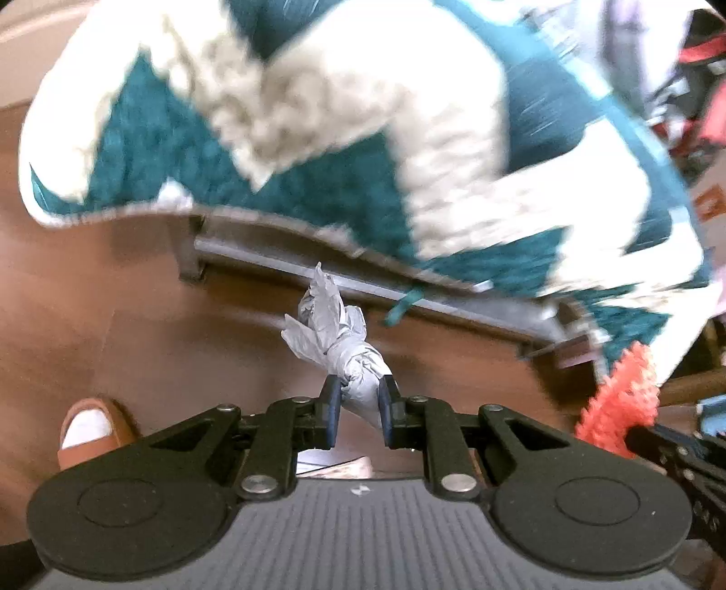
Q: 0.9m: is the brown floor near column 91, row 295 farther than that from the camera?
(1) Yes (2) No
A: 2
Q: What's the z-distance of the crumpled grey-white paper wad near column 338, row 338 from the camera?
(1) 0.143m (2) 0.040m (3) 0.021m (4) 0.076m
A: 1
Q: In this picture, how far from the camera is the metal bed frame rail near column 363, row 285?
(1) 0.182m (2) 0.386m (3) 0.086m
A: 2
Q: Please tell me whether point column 154, row 185 or point column 544, row 531 is farther from the camera.
(1) point column 154, row 185 (2) point column 544, row 531
A: 1
Q: What distance separates point column 126, row 440 from the camera?
(1) 0.423m (2) 0.296m (3) 0.605m
A: 2
Q: Which one is closer to the lens, point column 440, row 429 or point column 361, row 76, in this image?
(1) point column 440, row 429 (2) point column 361, row 76
A: 1
